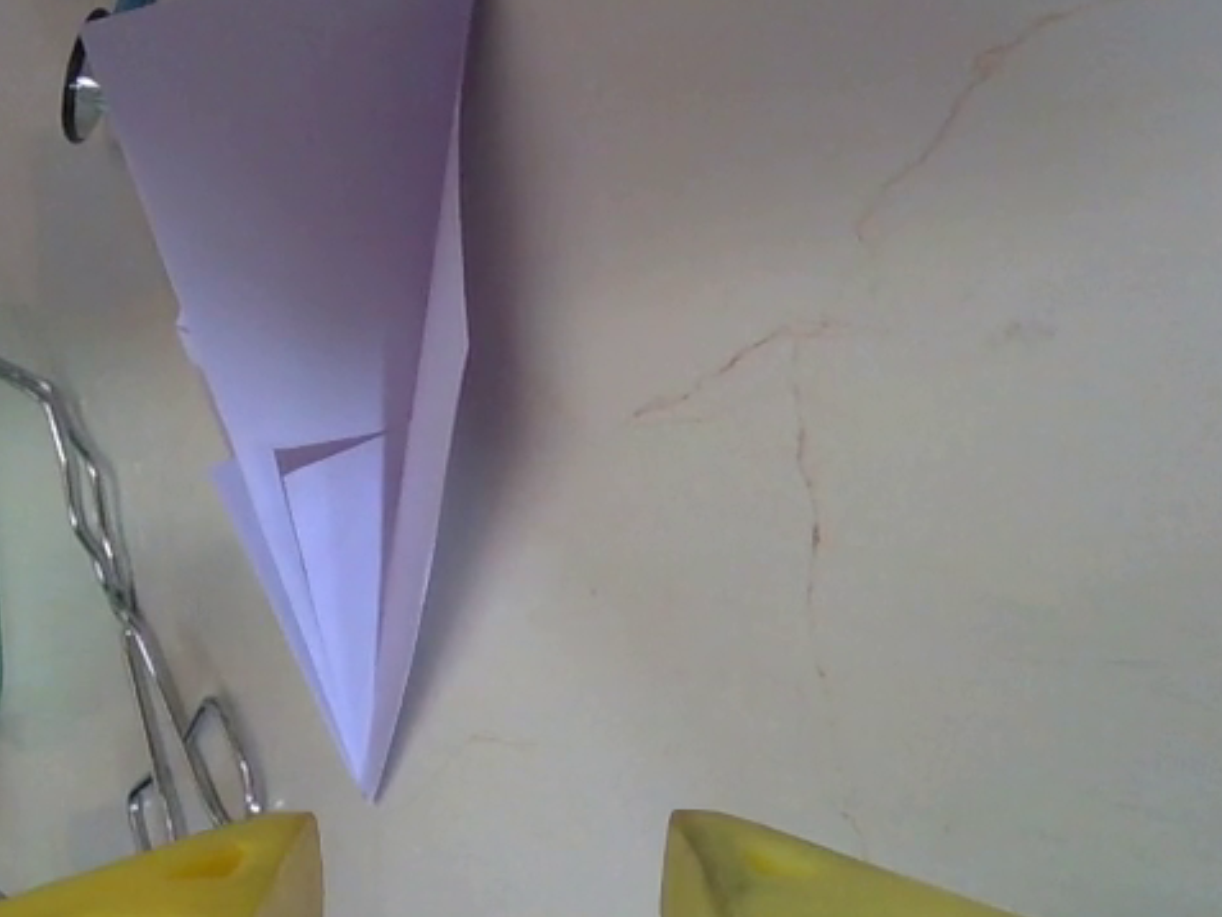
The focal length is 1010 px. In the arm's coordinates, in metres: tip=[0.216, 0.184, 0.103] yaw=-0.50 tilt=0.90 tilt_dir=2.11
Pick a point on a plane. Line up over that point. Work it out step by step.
Plane: pixel (318, 272)
Going straight down, the gripper lands at: (930, 695)
Gap right in the picture ≈ -0.124 m
Gap up in the picture ≈ 0.077 m
Picture right, in the arm's axes = (cos(yaw), sin(yaw)) = (cos(-0.50), sin(-0.50)) = (0.878, -0.479)
Picture up, in the arm's axes = (-sin(yaw), cos(yaw)) = (0.479, 0.878)
Move = gap right × picture right + gap up × picture up = -0.124 × (0.878, -0.479) + 0.077 × (0.479, 0.878) = (-0.072, 0.127) m
Goal = tip + move = (0.216, 0.184) + (-0.072, 0.127) = (0.144, 0.311) m
Distance to move = √((-0.072)² + 0.127²) = 0.146 m
Lined up already (within 0.02 m)? 0.146 ≥ 0.02, so no
